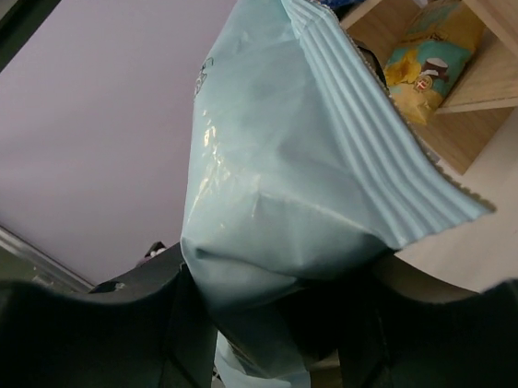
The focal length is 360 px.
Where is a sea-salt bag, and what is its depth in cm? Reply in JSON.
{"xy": [311, 181], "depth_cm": 7.8}
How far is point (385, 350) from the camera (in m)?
0.056
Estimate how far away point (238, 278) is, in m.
0.085
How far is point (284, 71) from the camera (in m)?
0.098
